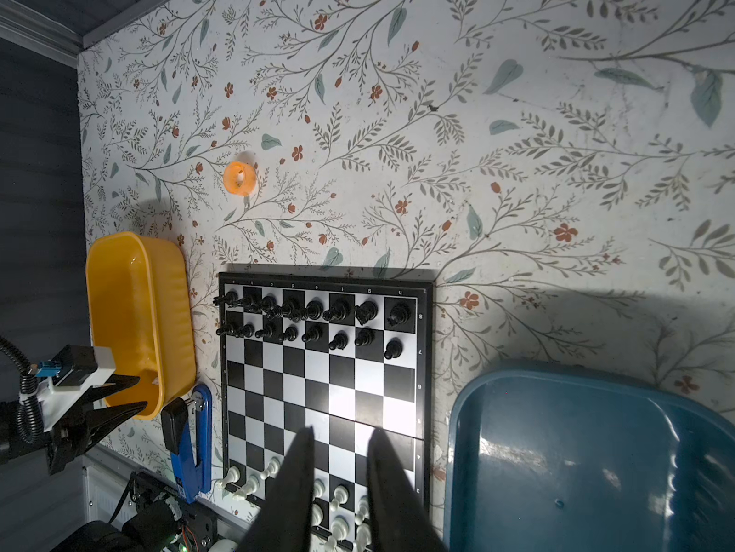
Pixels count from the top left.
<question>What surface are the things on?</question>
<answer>A white floral-patterned surface</answer>
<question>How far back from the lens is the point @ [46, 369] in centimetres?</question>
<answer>28.5</answer>
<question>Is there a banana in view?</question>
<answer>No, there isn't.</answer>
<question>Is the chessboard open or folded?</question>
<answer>The chessboard is open and laid flat.</answer>
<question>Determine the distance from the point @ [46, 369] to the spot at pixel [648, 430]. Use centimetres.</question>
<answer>53.0</answer>
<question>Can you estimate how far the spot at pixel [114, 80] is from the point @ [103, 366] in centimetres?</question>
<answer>46.2</answer>
